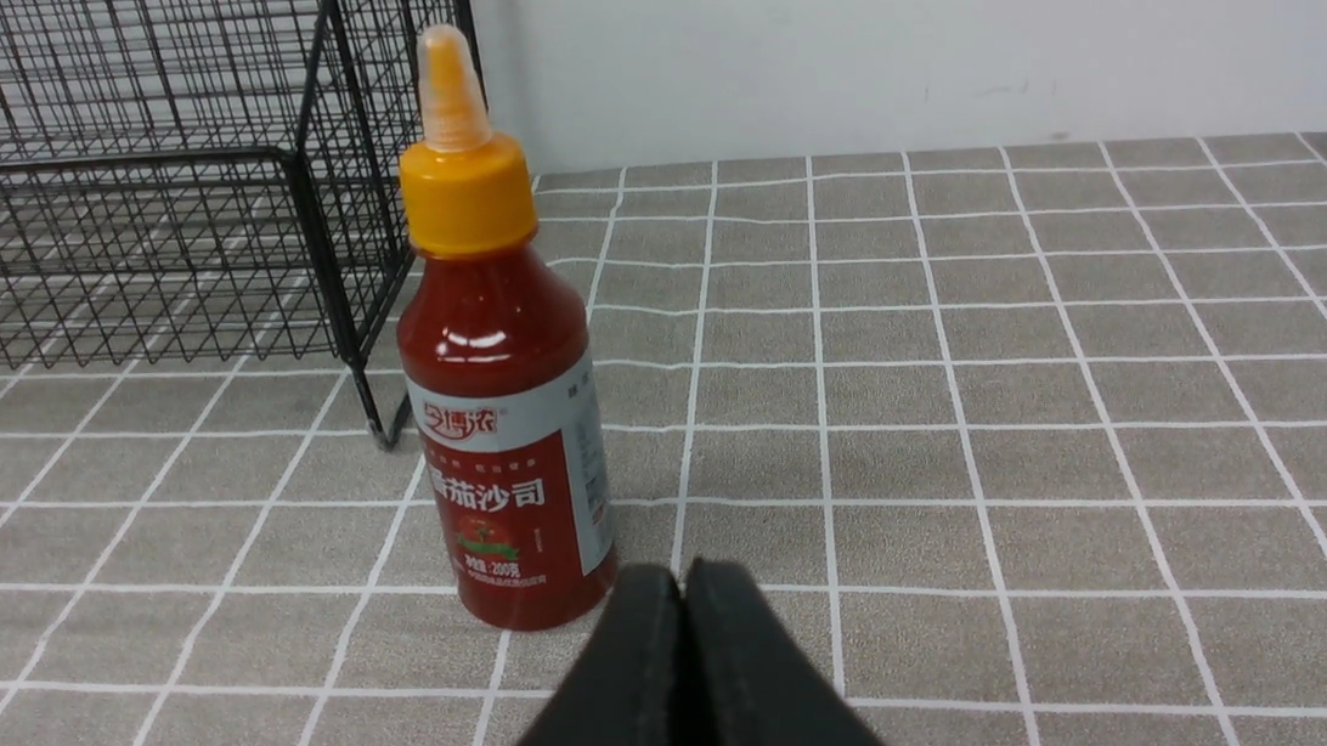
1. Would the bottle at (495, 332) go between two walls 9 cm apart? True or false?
true
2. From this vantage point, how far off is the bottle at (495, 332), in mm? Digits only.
276
